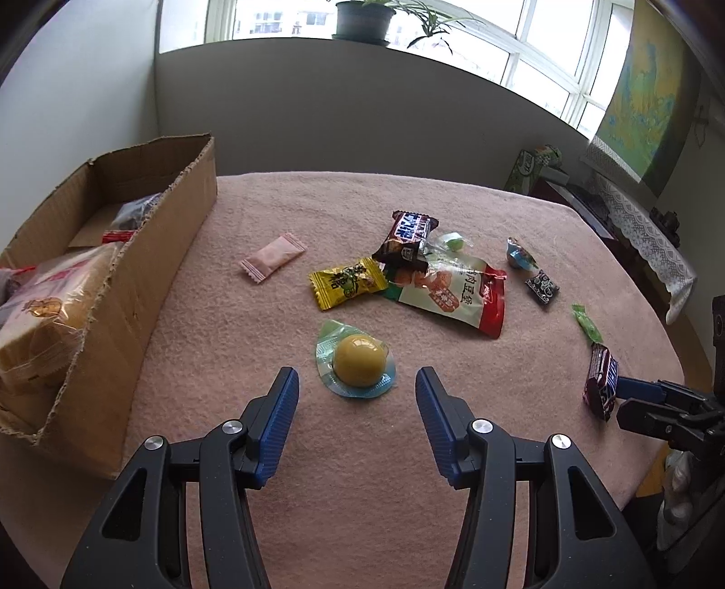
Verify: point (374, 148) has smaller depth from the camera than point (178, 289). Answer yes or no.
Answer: No
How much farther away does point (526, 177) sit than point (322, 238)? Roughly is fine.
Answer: 54 cm
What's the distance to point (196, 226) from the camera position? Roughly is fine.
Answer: 19 cm
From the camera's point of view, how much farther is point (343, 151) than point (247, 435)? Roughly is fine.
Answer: 59 cm
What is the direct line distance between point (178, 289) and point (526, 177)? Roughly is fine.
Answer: 100 cm
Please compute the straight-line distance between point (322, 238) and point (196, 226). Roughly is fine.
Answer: 10 cm
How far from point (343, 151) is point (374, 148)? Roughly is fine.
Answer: 9 cm
